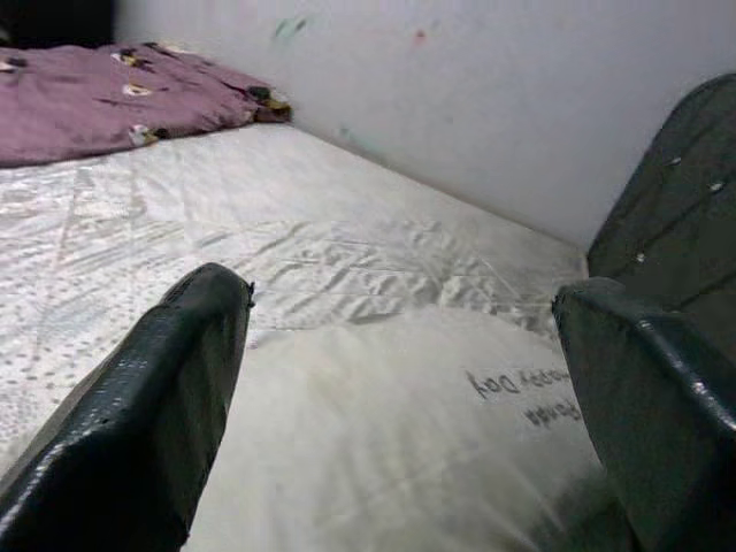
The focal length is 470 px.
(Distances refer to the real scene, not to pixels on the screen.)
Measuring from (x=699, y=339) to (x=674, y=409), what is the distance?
0.012m

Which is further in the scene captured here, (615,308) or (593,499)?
(593,499)

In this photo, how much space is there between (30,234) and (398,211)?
2.514 feet

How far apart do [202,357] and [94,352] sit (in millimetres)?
571

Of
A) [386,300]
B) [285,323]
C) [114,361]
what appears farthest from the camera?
[386,300]

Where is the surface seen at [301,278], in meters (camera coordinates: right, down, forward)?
(-0.112, 0.014, 0.811)

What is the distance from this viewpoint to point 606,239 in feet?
3.865

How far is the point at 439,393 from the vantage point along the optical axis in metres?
0.415

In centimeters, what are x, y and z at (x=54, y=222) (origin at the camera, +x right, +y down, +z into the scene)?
(-48.9, -7.5, 74.2)

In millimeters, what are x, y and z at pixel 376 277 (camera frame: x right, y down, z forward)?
(17, 13, 887)

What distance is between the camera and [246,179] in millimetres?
1085

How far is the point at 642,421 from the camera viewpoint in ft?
0.238

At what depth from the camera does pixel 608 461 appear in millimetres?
83

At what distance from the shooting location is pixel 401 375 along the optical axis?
42.2cm

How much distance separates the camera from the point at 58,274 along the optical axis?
0.647m

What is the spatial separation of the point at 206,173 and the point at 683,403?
1.093 m

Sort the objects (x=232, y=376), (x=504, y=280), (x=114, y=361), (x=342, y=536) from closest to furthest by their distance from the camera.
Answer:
(x=114, y=361), (x=232, y=376), (x=342, y=536), (x=504, y=280)

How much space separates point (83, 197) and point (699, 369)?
3.103 ft

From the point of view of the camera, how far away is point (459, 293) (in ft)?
3.039

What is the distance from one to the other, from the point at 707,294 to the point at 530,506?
0.429 meters

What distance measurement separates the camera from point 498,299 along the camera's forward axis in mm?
953

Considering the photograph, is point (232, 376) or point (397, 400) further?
point (397, 400)

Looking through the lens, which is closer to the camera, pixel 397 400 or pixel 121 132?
pixel 397 400
